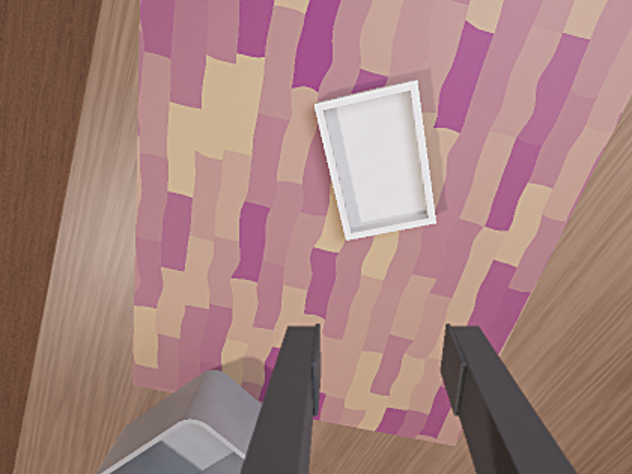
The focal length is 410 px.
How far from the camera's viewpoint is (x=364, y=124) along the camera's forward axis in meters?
0.31

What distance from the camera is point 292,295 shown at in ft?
1.25

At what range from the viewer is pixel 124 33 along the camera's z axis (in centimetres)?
30.7

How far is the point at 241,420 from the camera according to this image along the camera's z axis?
0.40 meters

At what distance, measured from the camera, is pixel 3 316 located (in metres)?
1.60

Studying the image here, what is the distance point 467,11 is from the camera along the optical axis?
0.28 meters

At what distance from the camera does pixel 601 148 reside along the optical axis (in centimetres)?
30.4

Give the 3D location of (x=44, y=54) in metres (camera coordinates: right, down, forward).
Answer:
(-0.754, -0.509, 1.209)

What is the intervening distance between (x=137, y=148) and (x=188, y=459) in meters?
0.36

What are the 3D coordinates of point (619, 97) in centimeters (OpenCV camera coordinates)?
(22.7, -10.4, 28.9)

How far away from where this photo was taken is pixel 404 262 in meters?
0.36
